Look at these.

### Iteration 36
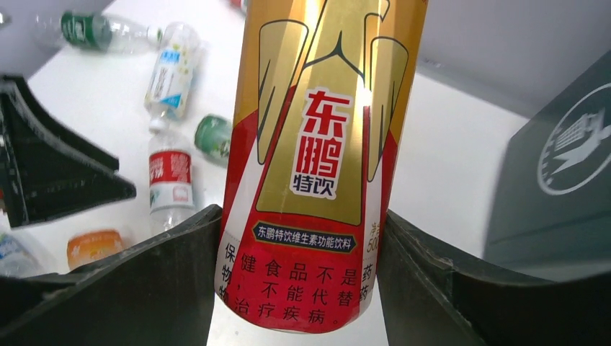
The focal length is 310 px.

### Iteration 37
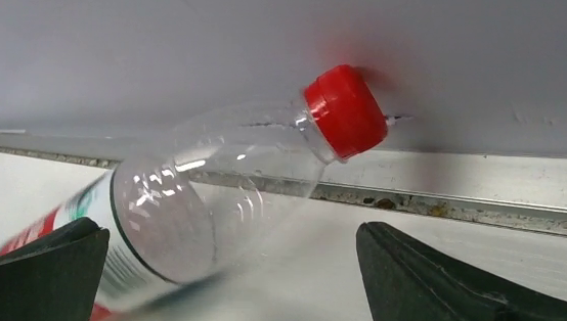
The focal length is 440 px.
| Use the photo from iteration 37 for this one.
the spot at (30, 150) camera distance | 48.3 centimetres |
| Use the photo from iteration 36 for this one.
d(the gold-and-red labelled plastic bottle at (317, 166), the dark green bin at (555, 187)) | 38.0 centimetres |
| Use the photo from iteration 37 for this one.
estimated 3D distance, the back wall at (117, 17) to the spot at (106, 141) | 17.6 centimetres |
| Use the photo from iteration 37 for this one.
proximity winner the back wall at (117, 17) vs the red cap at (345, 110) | The red cap |
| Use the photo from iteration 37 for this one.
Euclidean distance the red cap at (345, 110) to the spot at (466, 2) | 5.0 centimetres |
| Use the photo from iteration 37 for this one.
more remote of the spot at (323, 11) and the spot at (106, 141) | The spot at (106, 141) |
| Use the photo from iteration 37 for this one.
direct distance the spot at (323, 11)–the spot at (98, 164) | 25.9 centimetres |
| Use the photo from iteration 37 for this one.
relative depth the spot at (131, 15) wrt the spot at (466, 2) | 7.2 centimetres |
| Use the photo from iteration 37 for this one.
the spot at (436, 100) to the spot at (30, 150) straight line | 46.9 centimetres |
